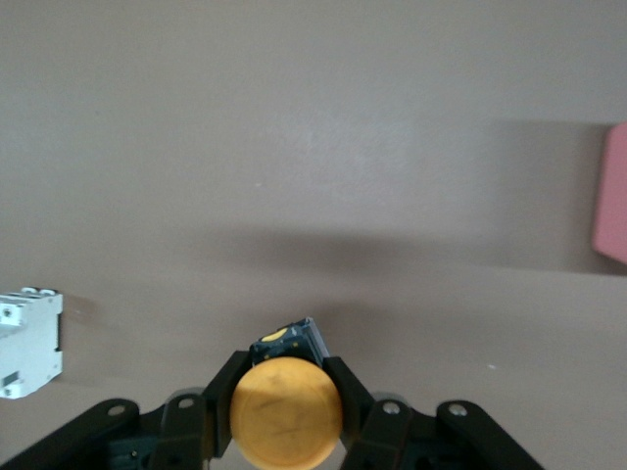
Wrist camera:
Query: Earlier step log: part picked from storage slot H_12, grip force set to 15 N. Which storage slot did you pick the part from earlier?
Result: Slot H_12
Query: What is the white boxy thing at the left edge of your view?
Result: It looks like a white plastic electrical module, similar to a circuit breaker.
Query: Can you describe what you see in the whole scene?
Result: I see a plain greyish-beige surface with soft shadows across it. Black gripper parts reach in from the bottom around a round yellow-orange object, with a small dark patterned item just behind it. A white plastic device sits at the left edge and a pink object is partly visible at the right edge.
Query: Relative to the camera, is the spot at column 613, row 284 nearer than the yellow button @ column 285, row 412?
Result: No
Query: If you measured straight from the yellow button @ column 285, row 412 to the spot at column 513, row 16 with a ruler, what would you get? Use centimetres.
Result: Approximately 30.9 cm
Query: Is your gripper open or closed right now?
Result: Partly open
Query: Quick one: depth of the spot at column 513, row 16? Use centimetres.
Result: Approximately 27.6 cm
